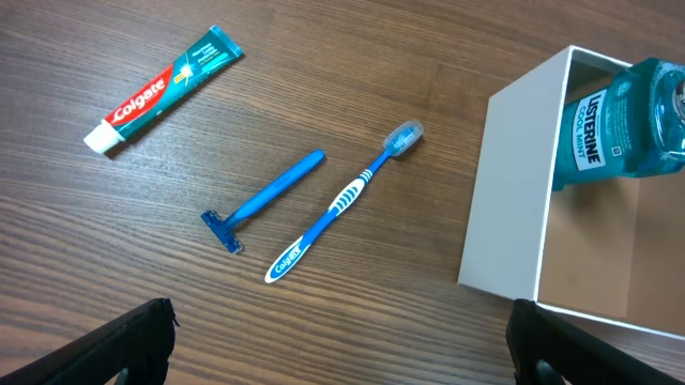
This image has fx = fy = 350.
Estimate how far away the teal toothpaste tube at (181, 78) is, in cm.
28.2
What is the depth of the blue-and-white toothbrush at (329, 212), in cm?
29.7
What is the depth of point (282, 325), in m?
0.288
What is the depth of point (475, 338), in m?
0.313
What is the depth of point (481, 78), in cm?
34.5
